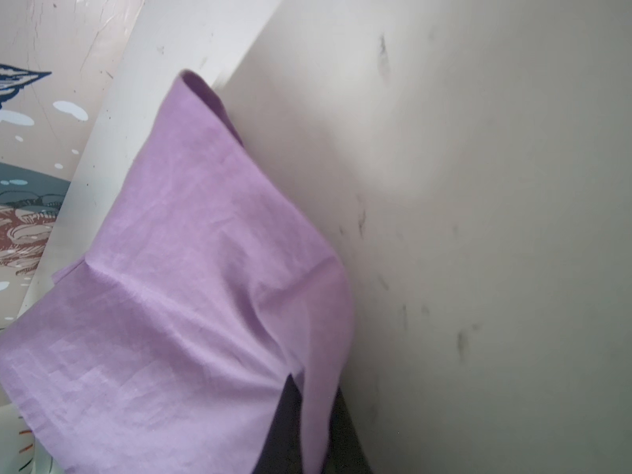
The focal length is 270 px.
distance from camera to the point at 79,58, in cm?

The camera is 24.4 cm from the point at 79,58.

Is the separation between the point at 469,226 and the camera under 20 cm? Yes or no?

Yes.

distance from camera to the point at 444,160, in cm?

Looks like 7.5 cm.

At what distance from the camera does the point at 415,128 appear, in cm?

8.0 cm from the camera.

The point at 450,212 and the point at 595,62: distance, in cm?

Best guess: 4.0 cm.

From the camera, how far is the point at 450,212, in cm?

Looks like 7.5 cm.

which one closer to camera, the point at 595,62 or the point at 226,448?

Pretty sure it's the point at 595,62.

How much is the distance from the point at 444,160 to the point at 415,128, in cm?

That's roughly 1.3 cm.

